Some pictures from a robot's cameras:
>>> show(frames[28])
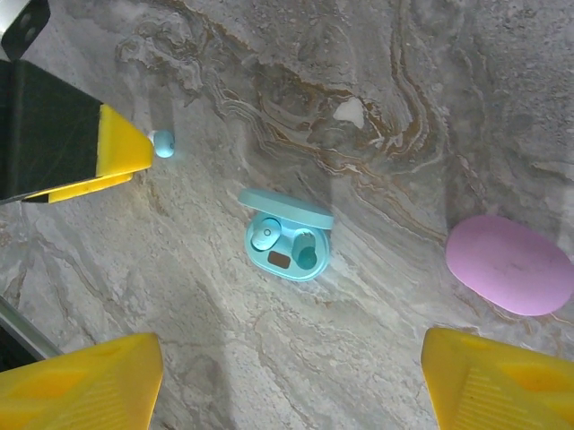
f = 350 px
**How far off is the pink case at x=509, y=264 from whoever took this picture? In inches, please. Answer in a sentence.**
From where the picture was taken, the pink case at x=509, y=264 is about 6.7 inches away.

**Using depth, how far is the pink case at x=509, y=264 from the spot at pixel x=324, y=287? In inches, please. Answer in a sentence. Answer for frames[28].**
The direct distance between the pink case at x=509, y=264 and the spot at pixel x=324, y=287 works out to 4.3 inches.

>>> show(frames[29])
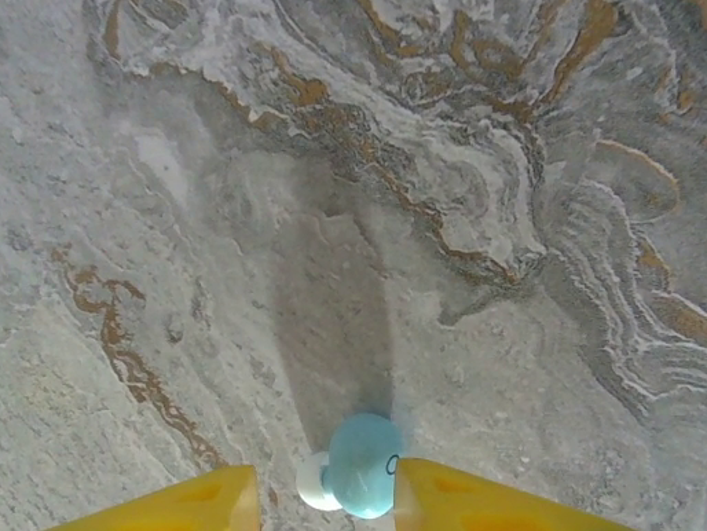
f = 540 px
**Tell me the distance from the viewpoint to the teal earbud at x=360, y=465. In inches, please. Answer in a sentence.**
From where the picture was taken, the teal earbud at x=360, y=465 is about 4.2 inches away.

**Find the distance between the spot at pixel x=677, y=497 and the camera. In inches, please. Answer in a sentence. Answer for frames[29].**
The z-distance from the camera to the spot at pixel x=677, y=497 is 4.1 inches.

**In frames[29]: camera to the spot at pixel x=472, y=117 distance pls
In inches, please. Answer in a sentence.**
The depth at the spot at pixel x=472, y=117 is 3.8 inches.

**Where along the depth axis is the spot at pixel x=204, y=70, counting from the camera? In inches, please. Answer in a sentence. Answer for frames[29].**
The spot at pixel x=204, y=70 sits 4.3 inches from the camera.

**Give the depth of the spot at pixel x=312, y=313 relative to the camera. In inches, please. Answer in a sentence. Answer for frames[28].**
The distance between the lens and the spot at pixel x=312, y=313 is 9.3 inches.

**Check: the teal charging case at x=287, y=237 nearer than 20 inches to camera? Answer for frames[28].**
Yes

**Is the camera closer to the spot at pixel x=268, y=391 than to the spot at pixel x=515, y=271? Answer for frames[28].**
No

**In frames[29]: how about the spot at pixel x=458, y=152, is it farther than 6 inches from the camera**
No

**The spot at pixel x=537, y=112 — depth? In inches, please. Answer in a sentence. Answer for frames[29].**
Judging by eye, the spot at pixel x=537, y=112 is 3.7 inches from the camera.

